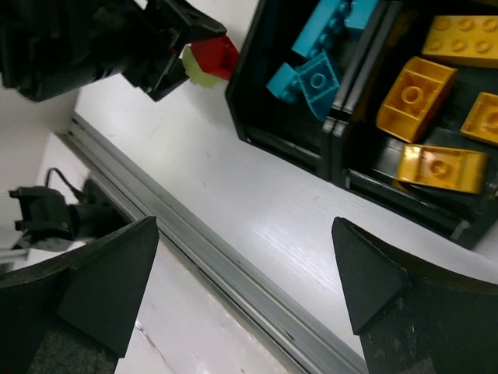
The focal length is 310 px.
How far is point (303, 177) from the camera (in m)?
0.33
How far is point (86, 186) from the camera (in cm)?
58.0
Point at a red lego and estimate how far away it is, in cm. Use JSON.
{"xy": [216, 54], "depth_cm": 33.7}
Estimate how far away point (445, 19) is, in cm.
24.2
